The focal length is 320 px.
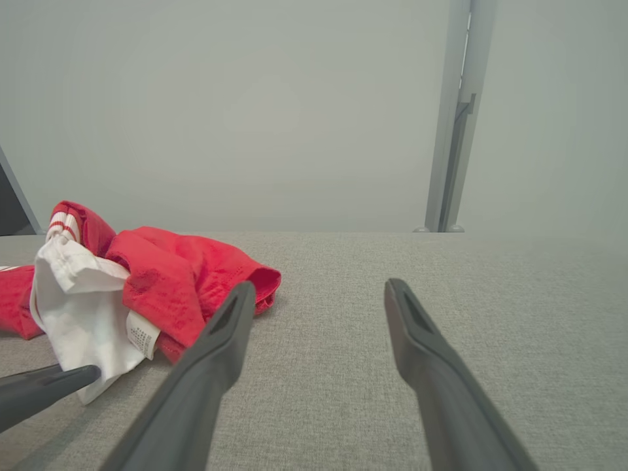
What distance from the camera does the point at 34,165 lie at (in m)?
0.732

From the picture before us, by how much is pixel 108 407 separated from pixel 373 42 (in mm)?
616

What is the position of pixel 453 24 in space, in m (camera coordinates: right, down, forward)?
(0.226, -0.343, 0.544)

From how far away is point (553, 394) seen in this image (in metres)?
0.188

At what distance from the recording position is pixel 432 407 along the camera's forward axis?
0.067 m

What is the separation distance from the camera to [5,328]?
0.243 metres

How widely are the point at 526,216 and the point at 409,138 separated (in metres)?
0.304

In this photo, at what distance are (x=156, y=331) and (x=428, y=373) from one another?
7.16 inches

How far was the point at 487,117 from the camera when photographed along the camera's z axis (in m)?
0.599

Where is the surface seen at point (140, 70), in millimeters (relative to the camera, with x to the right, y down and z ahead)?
(-323, -308, 621)

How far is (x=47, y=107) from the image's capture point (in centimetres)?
66.8

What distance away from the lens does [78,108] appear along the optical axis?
2.177 feet

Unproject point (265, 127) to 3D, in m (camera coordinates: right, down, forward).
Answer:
(-0.095, -0.209, 0.646)

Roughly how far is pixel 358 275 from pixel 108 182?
67.6cm

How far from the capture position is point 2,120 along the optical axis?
68.9cm

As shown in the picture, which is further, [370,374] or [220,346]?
[370,374]

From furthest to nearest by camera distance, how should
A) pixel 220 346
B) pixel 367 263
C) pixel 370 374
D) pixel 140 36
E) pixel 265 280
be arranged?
pixel 140 36 > pixel 367 263 > pixel 265 280 > pixel 370 374 > pixel 220 346

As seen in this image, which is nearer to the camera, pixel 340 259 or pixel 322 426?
pixel 322 426

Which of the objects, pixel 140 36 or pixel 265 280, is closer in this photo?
pixel 265 280

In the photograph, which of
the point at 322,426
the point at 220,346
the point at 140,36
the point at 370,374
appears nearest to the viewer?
the point at 220,346

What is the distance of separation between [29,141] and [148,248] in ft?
2.405

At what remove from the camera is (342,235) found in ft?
1.369
